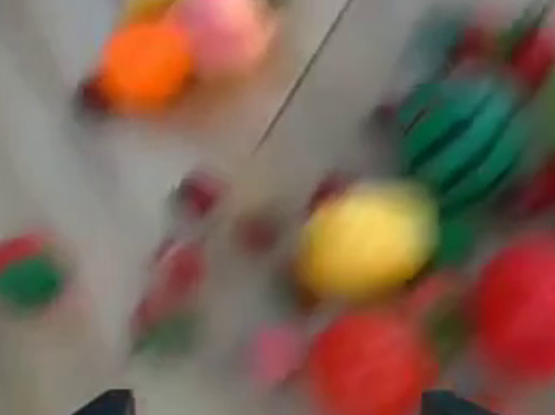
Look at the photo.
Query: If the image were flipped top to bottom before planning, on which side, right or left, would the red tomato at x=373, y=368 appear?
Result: right
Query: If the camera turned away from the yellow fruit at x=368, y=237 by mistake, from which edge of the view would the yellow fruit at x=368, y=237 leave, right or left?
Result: right
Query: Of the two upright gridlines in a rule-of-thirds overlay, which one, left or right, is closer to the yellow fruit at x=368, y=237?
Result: right
